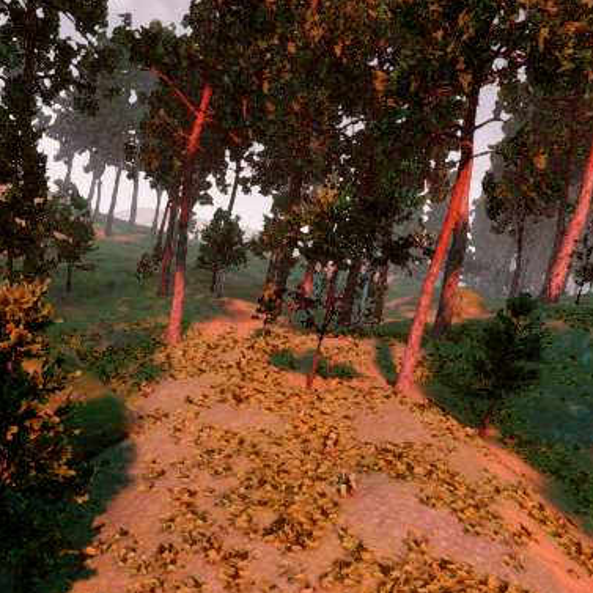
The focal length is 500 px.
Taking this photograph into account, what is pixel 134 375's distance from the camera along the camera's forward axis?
27.3 metres

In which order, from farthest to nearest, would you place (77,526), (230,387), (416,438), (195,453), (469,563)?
(230,387)
(416,438)
(195,453)
(77,526)
(469,563)

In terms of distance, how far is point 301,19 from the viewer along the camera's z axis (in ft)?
140

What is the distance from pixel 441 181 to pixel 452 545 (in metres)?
50.0

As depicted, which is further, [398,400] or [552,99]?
[552,99]

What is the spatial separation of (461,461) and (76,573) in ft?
42.4

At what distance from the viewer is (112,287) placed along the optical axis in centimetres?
5024

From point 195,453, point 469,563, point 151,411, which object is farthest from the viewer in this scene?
point 151,411

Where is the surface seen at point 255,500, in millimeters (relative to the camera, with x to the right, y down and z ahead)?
(-1236, 6194, 14354)

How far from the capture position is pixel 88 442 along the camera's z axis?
1802 centimetres

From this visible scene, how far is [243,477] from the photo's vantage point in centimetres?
1571

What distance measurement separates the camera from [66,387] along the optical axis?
12.0m

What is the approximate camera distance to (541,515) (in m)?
16.9

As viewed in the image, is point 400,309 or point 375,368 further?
point 400,309

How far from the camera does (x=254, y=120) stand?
3513 cm

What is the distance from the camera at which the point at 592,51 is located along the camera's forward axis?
21.3m

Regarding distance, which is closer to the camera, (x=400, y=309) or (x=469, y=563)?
(x=469, y=563)

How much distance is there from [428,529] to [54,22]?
38.7 m

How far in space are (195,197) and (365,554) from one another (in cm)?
5893

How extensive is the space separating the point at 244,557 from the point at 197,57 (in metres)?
31.5

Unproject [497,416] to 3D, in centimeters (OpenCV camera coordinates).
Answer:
(959, 597, 2500)

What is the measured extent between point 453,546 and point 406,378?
11319 mm

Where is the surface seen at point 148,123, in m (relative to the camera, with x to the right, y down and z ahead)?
(-9.85, -11.02, 34.11)
